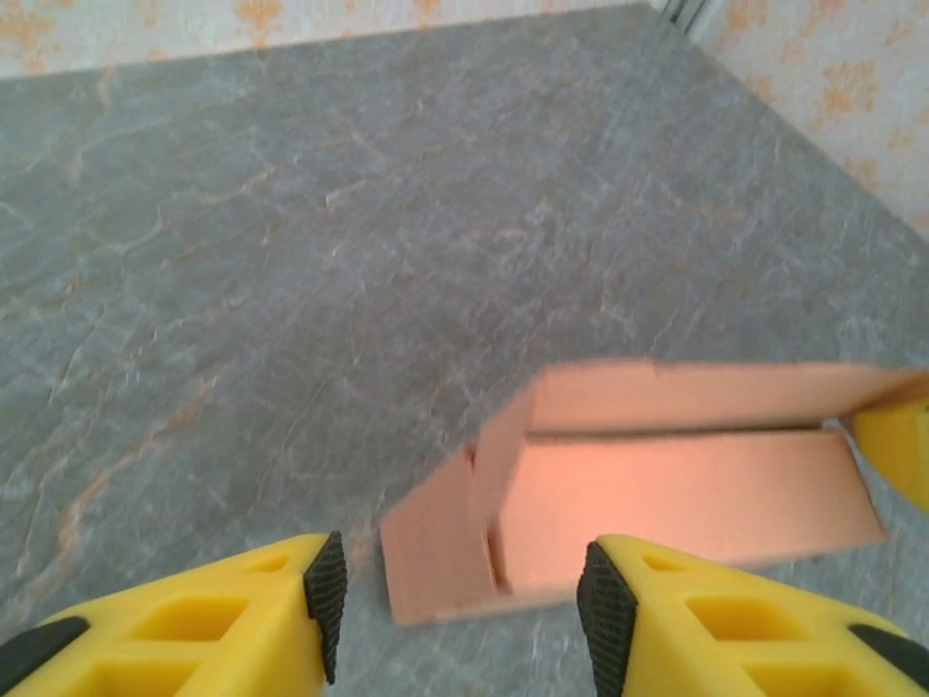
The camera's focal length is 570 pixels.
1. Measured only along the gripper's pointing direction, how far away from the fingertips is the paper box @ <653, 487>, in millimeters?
Something like 65 millimeters.
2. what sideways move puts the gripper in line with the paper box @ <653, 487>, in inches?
Roughly 2 inches to the right for the paper box @ <653, 487>.
